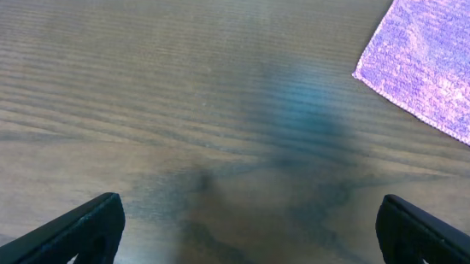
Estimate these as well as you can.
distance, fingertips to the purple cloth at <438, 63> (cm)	22
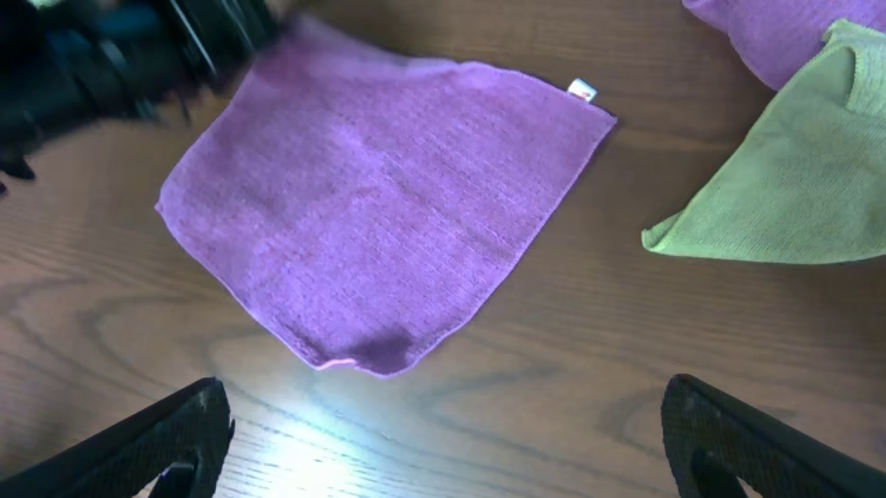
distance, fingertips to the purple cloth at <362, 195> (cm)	30
